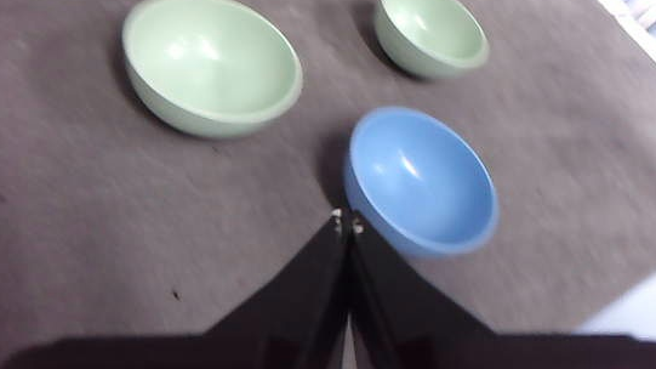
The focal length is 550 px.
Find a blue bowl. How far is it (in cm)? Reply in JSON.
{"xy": [415, 179], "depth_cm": 50.8}
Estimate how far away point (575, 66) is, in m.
0.83
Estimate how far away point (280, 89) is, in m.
0.46
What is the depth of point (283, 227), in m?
0.42
